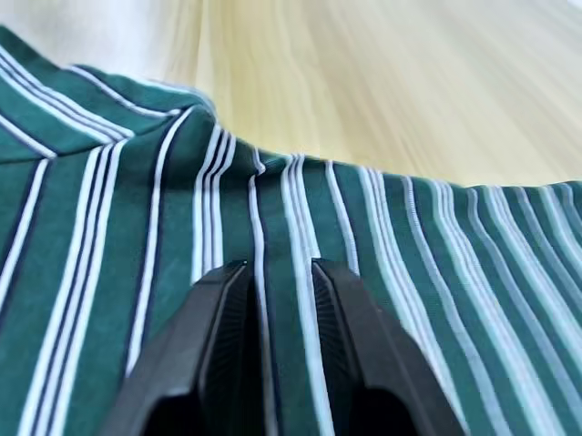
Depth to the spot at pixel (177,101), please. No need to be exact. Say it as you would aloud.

thirteen centimetres

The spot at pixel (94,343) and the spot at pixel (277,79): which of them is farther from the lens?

the spot at pixel (277,79)

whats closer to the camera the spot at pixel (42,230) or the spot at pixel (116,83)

the spot at pixel (42,230)

